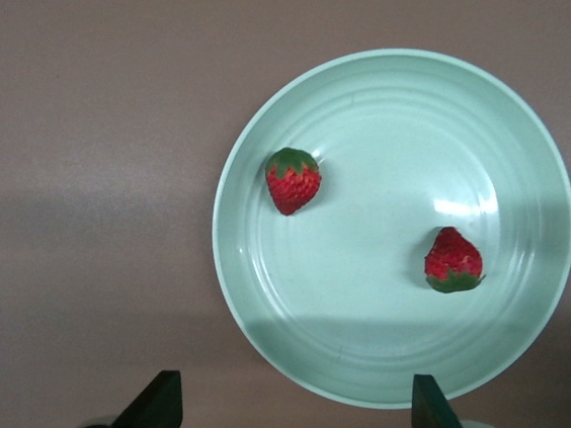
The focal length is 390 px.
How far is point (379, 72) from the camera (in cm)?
21.3
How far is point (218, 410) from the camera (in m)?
0.256
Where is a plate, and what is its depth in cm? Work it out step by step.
Location: (423, 144)
Opposite edges: (393, 49), (393, 408)
Apparent size = 408 - 49 = 359 px
True size ≈ 19.7 cm
Depth = focal length × true size / apparent size = 390 × 19.7 / 359 = 21.4 cm
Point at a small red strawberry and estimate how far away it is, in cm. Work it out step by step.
Location: (293, 176)
Opposite edges: (273, 154), (308, 200)
Apparent size = √((308 - 273)² + (200 - 154)²) = 58 px
True size ≈ 3.1 cm
Depth = focal length × true size / apparent size = 390 × 3.1 / 58 = 20.8 cm
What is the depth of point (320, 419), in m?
0.254
